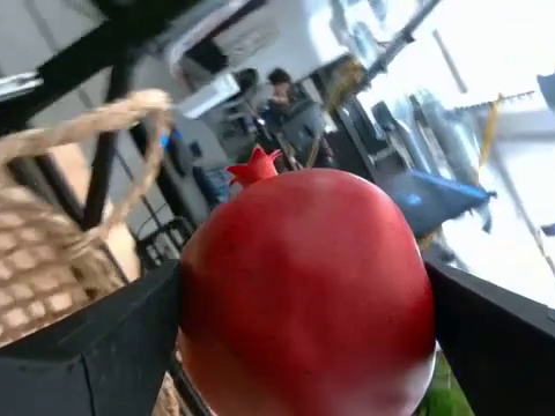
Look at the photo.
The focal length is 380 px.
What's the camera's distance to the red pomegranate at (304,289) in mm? 84 mm.
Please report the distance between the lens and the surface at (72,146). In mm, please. 642 mm.
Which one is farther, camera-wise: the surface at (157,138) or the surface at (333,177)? The surface at (157,138).
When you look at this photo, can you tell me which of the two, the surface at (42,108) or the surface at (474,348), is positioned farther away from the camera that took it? The surface at (42,108).
